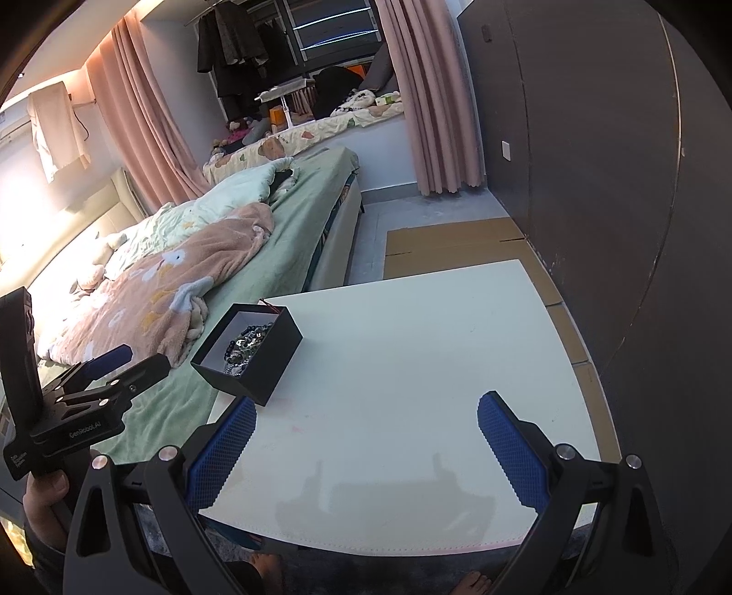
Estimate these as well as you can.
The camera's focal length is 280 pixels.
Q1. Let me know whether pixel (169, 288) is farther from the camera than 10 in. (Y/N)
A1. Y.

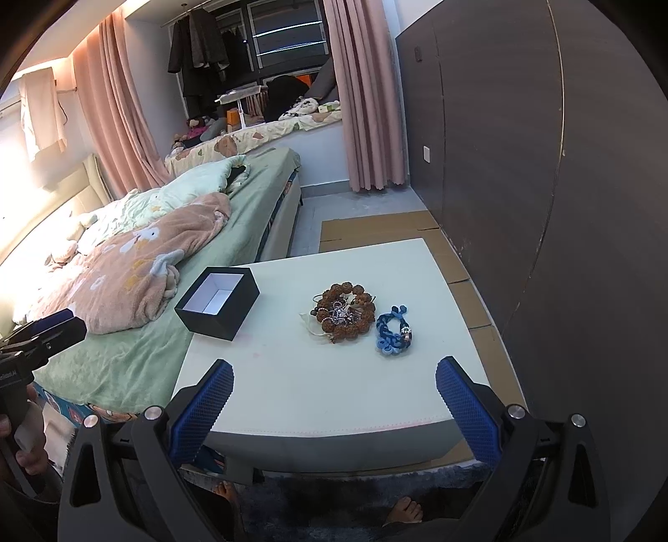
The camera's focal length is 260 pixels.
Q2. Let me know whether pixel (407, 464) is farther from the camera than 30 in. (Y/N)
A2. N.

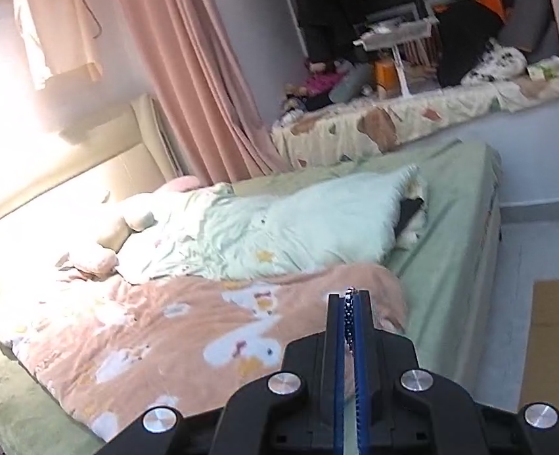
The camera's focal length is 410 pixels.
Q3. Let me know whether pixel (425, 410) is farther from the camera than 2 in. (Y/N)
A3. Y.

